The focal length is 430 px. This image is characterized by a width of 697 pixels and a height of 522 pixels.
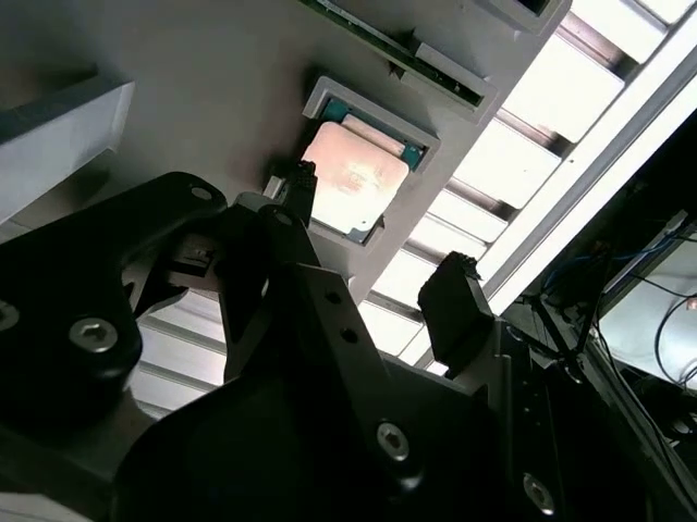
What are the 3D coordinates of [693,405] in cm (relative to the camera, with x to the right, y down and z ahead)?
(122.4, 51.7, 150.9)

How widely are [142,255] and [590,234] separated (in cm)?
134.2

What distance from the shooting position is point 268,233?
105 millimetres

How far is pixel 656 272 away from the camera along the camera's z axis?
1.098 metres

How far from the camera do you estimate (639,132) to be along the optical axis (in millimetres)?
199

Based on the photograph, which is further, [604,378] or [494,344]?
[604,378]

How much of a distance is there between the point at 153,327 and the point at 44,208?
0.298ft

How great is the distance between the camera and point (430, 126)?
0.189 metres

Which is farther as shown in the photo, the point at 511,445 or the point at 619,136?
the point at 619,136

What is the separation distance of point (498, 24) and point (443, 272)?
4.02 inches

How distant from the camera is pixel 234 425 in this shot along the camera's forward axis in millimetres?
62

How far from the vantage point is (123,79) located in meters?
0.178

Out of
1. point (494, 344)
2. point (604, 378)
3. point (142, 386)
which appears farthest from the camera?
point (604, 378)

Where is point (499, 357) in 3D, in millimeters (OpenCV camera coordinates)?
(36, 23, 102)

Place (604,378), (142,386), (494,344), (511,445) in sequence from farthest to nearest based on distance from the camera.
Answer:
(604,378) > (142,386) > (494,344) > (511,445)

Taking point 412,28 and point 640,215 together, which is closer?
point 412,28

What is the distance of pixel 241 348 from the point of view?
0.099m

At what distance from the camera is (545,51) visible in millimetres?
179

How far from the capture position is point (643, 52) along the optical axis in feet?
0.592

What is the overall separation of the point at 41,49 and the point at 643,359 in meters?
1.555

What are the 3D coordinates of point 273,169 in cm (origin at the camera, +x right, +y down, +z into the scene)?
(-3.3, -4.1, 19.5)

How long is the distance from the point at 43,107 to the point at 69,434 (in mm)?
123

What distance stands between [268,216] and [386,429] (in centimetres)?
6.5
